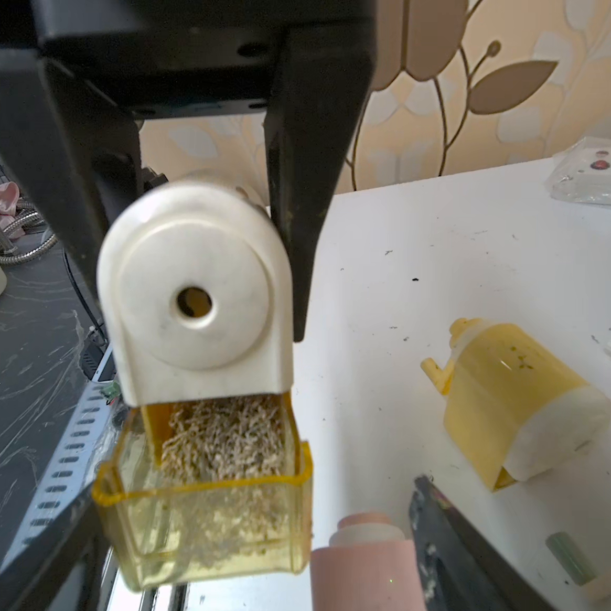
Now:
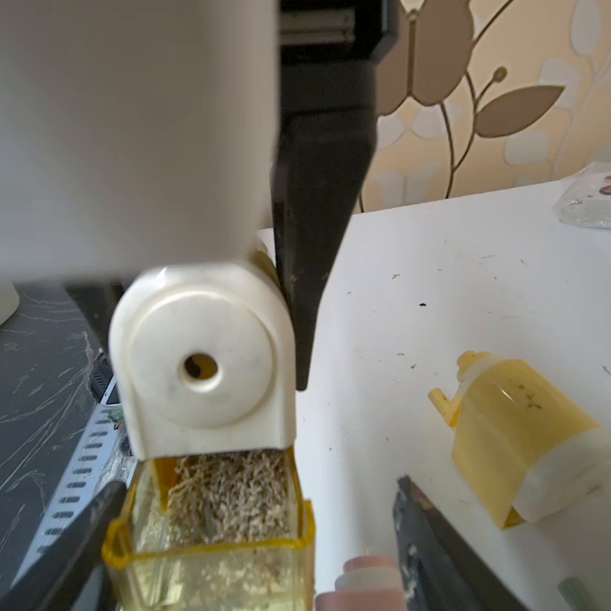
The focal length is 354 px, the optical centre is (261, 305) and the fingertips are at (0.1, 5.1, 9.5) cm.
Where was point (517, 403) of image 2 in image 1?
[509, 365]
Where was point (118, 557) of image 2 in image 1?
[108, 497]
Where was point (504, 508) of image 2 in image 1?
[494, 470]
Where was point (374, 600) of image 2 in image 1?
[367, 553]
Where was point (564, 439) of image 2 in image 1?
[554, 397]
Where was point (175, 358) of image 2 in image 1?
[167, 292]
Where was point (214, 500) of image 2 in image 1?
[209, 451]
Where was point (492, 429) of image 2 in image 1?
[483, 391]
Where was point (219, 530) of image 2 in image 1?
[214, 479]
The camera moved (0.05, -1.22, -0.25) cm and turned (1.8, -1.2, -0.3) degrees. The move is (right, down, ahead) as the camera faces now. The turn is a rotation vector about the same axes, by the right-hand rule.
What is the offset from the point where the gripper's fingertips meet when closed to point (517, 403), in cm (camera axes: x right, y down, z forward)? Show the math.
In image 1: (509, 365)
Lens distortion: small, but non-square pixels can throw off triangulation
Depth ≈ 18.7 cm
Right of the camera ≈ 13.6 cm
Down from the camera ≈ 4.9 cm
Offset = (right, down, depth) − fingertips = (13.6, 4.9, 18.7) − (0.1, 5.1, 9.5) = (13.5, -0.2, 9.2) cm
Between the fingers? no
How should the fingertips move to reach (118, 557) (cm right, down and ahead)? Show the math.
In image 1: (108, 497)
Lens distortion: small
Corrected for the turn = (108, 497) rotated by (-1.8, 1.2, 0.3) degrees = (113, 509)
Shift in y = 509 − 557 = -48 px
Pixels from centre = 509 − 305 = 204 px
Depth = (focal length × move down − pixels from centre × move ahead) ÷ shift = (354 × (-1.22) − 204 × (-0.25)) ÷ (-48) = (-431.88 − (-51)) ÷ (-48) = -380.88 ÷ (-48) = 7.9 cm
Right of the camera ≈ -3.2 cm
Down from the camera ≈ 5.3 cm
Offset = (right, down, depth) − fingertips = (-3.2, 5.3, 7.9) − (0.1, 5.1, 9.5) = (-3.3, 0.2, -1.6) cm
Between the fingers? maybe
